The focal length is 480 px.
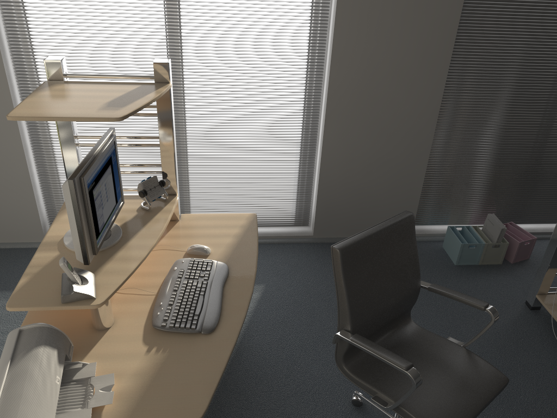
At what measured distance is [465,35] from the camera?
3166mm

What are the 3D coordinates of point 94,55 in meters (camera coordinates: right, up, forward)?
(-1.18, 0.99, 3.11)

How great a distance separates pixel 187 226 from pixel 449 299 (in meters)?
1.86

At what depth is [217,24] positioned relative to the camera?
3.09m

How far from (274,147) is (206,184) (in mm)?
571

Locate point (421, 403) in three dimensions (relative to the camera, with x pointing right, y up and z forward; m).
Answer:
(0.56, -0.75, 1.87)

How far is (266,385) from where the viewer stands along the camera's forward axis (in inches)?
102

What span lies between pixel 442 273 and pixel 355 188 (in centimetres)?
88

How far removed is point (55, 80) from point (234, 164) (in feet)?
4.92

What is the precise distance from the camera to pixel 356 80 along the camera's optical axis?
3.18 meters

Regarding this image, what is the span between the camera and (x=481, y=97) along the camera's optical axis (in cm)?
340

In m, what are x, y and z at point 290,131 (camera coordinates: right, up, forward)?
(0.08, 0.54, 3.38)

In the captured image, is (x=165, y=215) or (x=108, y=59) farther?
(x=108, y=59)

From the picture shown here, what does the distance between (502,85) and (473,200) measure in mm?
923

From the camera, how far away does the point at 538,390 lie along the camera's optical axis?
2635 millimetres

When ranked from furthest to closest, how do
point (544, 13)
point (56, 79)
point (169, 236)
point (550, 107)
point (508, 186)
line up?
point (508, 186), point (550, 107), point (544, 13), point (169, 236), point (56, 79)

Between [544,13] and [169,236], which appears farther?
[544,13]

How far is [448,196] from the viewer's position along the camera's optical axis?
3790 millimetres

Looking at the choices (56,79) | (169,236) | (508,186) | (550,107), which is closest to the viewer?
(56,79)

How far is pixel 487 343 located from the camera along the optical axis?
9.60 feet

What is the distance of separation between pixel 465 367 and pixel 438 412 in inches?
11.4

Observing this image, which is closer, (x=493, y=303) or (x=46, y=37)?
(x=46, y=37)

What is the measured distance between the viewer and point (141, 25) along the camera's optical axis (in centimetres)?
305
